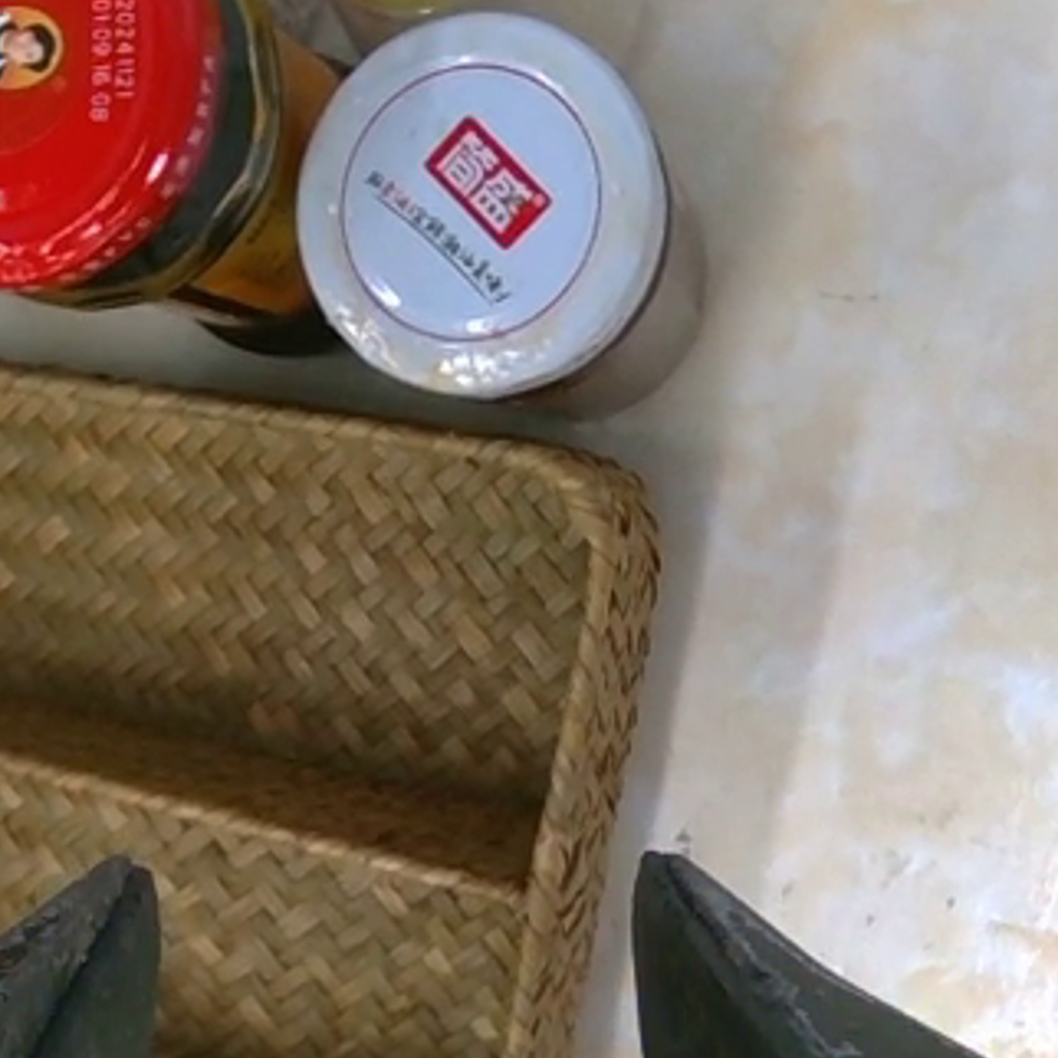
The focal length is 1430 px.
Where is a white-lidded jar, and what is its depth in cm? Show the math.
Location: (494, 225)
Edge pixels: (479, 399), (533, 22)
Size in the image = sqrt((533 - 479)**2 + (399 - 22)**2) = 381 px
Real size ~ 6.1 cm
Depth = focal length * real size / size in the image = 1430 * 6.1 / 381 = 22.9 cm
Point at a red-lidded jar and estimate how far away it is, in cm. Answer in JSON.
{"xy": [77, 100], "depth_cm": 20.7}
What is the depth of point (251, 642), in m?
0.36
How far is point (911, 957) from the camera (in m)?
0.32
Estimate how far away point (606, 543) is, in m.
0.27
